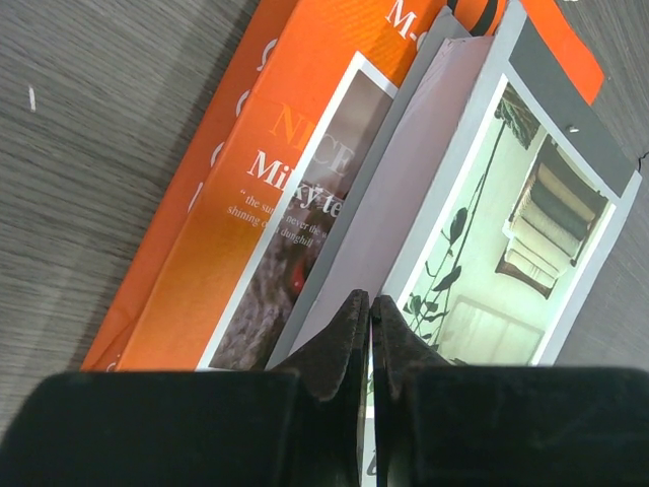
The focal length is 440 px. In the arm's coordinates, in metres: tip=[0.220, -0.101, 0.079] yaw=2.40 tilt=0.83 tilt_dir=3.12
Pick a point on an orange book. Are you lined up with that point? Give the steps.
Orange book: pixel (247, 210)
Spot straight below the gripper: (307, 263)
Offset right in the picture ≈ -0.024 m
Offset up in the picture ≈ 0.027 m
Picture right, in the arm's axes = (cos(yaw), sin(yaw)) = (cos(2.40), sin(2.40)) = (-0.737, 0.675)
Picture up, in the arm's axes = (-sin(yaw), cos(yaw)) = (-0.675, -0.737)
Move = offset right × picture right + offset up × picture up = -0.024 × (-0.737, 0.675) + 0.027 × (-0.675, -0.737) = (-0.001, -0.036) m
New position = tip + move = (0.220, -0.101) + (-0.001, -0.036) = (0.219, -0.137) m
Distance to move = √((-0.001)² + (-0.036)²) = 0.036 m
Lined up (within 0.02 m)? 0.036 ≥ 0.02, so no
